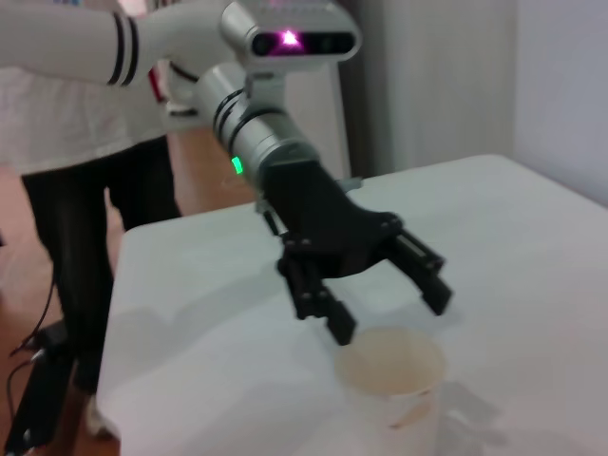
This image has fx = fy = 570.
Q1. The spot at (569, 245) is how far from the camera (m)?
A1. 0.650

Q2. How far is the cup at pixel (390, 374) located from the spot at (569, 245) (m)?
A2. 0.353

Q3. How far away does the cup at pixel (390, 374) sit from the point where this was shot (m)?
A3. 0.400

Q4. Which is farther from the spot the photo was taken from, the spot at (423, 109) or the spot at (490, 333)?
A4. spot at (423, 109)

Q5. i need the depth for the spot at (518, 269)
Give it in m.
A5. 0.616

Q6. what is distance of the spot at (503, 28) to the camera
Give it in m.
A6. 1.087

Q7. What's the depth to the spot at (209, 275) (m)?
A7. 0.672

